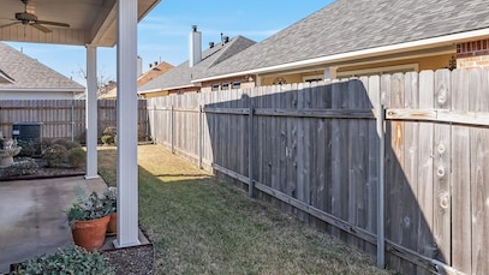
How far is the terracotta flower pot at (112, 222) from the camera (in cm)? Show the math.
Edge pixels: (112, 212), (111, 235)
Real span ~ 31.6 cm
Span in the image = sqrt((112 - 111)**2 + (235 - 212)**2) = 23 px
Focal length ~ 350 px
Distance = focal length * real span / span in the image = 350 * 31.6 / 23 = 480.9 cm
